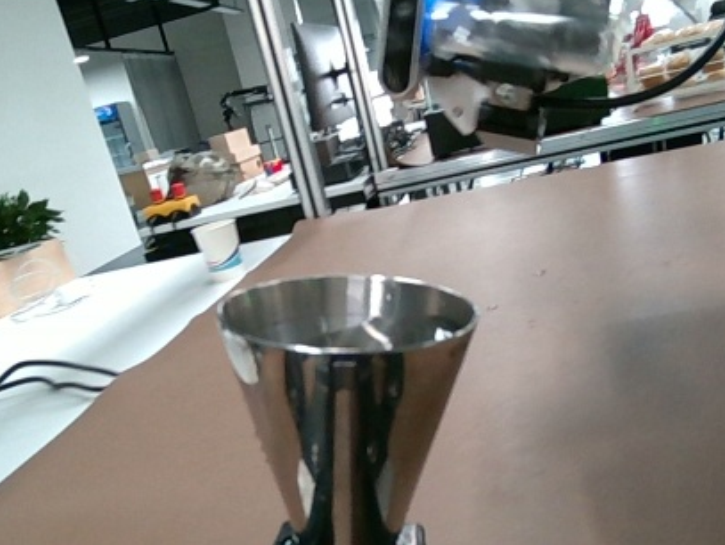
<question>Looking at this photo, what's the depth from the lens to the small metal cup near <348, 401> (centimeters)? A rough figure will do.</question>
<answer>Close to 11 cm.</answer>
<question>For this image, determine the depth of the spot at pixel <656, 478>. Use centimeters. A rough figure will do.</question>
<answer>It's roughly 33 cm from the lens.</answer>
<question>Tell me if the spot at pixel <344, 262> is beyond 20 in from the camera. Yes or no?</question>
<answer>Yes</answer>
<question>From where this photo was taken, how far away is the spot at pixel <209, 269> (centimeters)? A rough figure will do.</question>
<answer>It's 109 cm away.</answer>
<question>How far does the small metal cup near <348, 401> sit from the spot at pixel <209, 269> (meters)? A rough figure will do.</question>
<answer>About 1.01 m, straight-line.</answer>
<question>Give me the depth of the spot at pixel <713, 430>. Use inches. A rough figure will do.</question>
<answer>I'd estimate 14 in.</answer>
